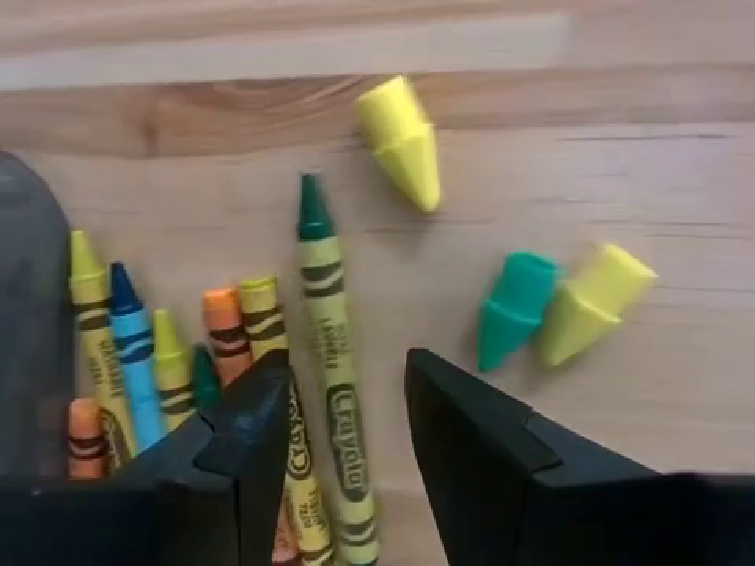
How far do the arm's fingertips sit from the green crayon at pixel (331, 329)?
1.1 cm

